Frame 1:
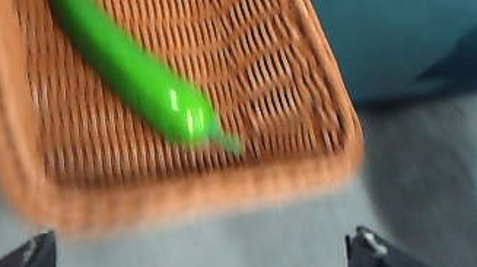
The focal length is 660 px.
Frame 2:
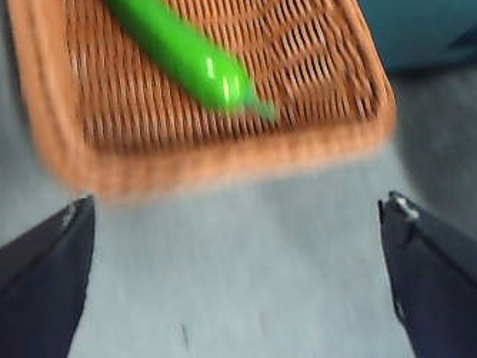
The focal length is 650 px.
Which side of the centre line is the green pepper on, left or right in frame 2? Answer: left
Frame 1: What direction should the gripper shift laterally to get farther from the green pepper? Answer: right
